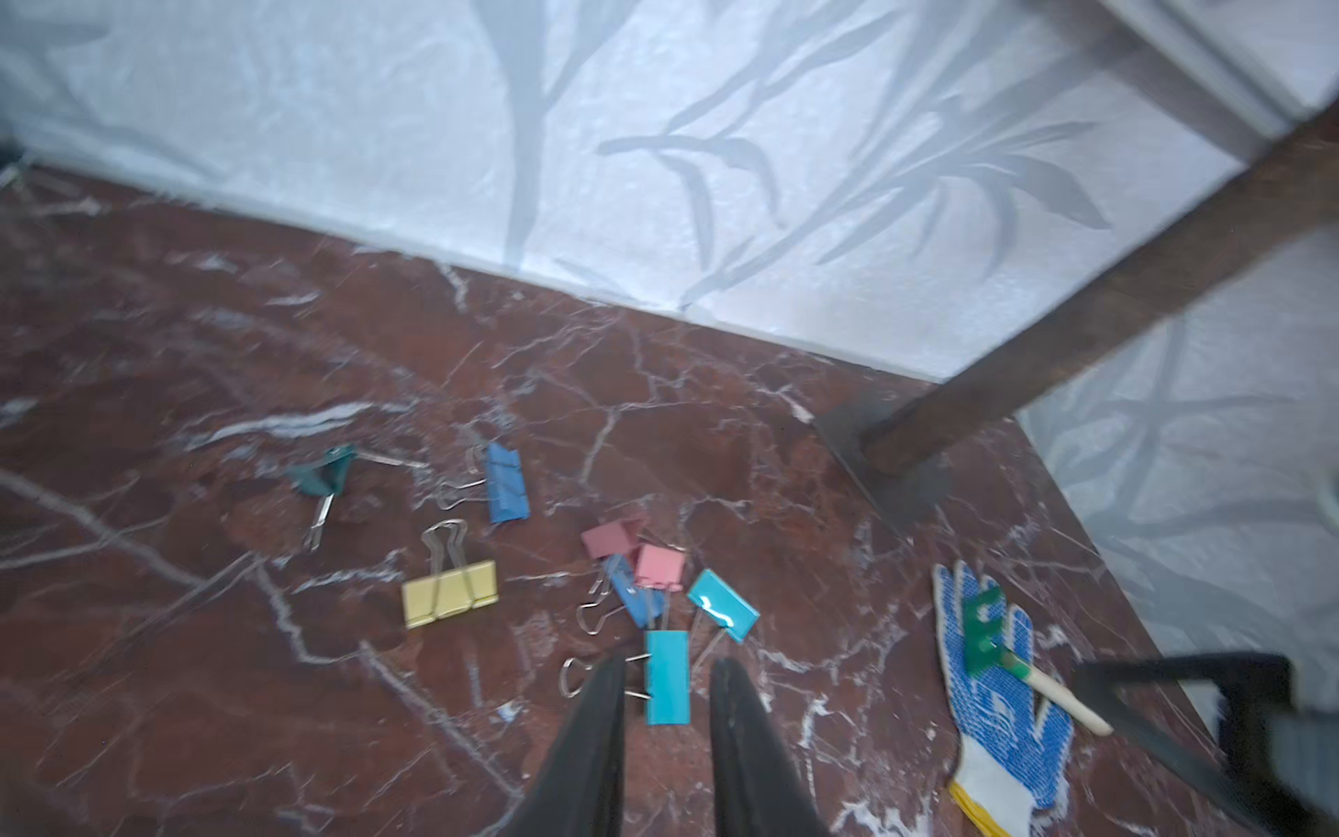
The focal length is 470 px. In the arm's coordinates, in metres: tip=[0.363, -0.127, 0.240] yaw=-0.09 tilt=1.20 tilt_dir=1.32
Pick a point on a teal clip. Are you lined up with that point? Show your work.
Teal clip: at (666, 688)
Going straight down, the gripper lands at: (504, 779)
Offset right in the picture: about 0.088 m
Offset up in the picture: about 0.046 m
Picture right, in the arm's axes = (cos(yaw), sin(yaw)) = (cos(-0.09), sin(-0.09)) = (0.996, -0.090)
Picture up, in the arm's axes = (-sin(yaw), cos(yaw)) = (0.090, 0.996)
Move = offset right * picture right + offset up * picture up = 0.088 * (0.996, -0.090) + 0.046 * (0.090, 0.996) = (0.092, 0.038) m
New position = tip + move = (0.363, -0.127) + (0.092, 0.038) = (0.455, -0.089) m
Length of the move = sqrt(0.092^2 + 0.038^2) = 0.100 m
Lined up (within 0.02 m)? 0.100 >= 0.02, so no
